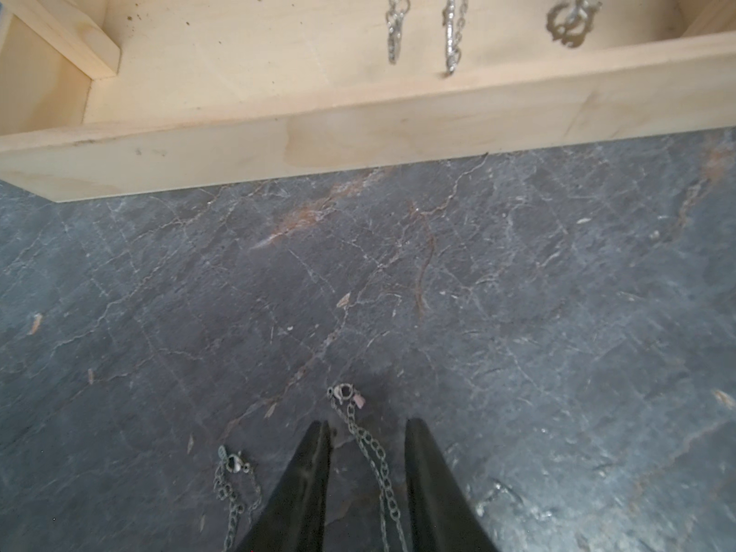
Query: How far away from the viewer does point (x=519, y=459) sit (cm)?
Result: It's about 10.6 cm away.
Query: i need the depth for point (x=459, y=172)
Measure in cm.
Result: Somewhere near 13.0 cm.
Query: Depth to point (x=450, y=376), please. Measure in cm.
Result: 11.3 cm or so.
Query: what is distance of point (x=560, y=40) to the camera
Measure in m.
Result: 0.137 m, roughly.
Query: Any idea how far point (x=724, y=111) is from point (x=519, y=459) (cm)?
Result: Roughly 13.9 cm in a straight line.
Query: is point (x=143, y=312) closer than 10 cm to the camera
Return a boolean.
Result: False
